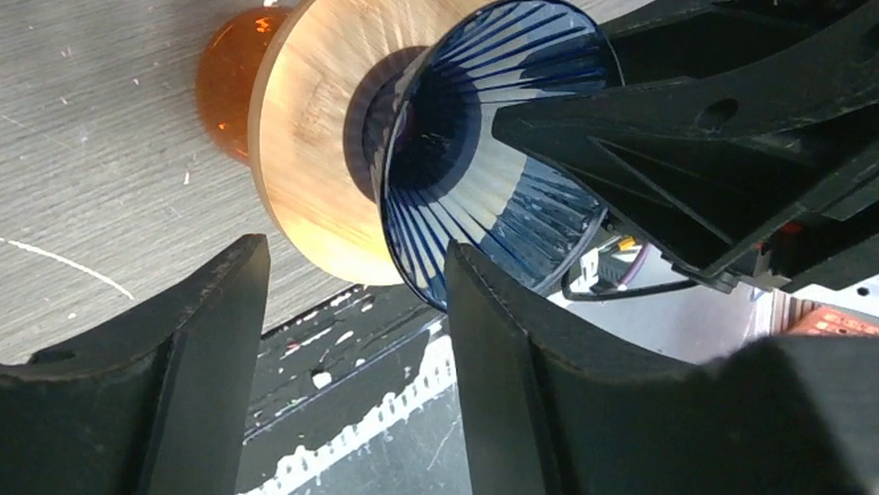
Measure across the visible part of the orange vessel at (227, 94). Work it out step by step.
Real span ≈ 7.4 cm
Endpoints: (214, 142), (252, 10)
Apparent span = √((252 − 214)² + (142 − 10)²) = 137 px
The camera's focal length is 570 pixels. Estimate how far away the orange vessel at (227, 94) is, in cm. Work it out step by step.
Distance = focal length × real span ÷ apparent span = 570 × 7.4 ÷ 137 = 30.8 cm
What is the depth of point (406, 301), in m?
0.420
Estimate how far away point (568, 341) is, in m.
0.081
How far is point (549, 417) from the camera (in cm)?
6.8
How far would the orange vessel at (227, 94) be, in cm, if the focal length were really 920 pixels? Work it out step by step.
Distance = focal length × real span ÷ apparent span = 920 × 7.4 ÷ 137 = 49.7 cm
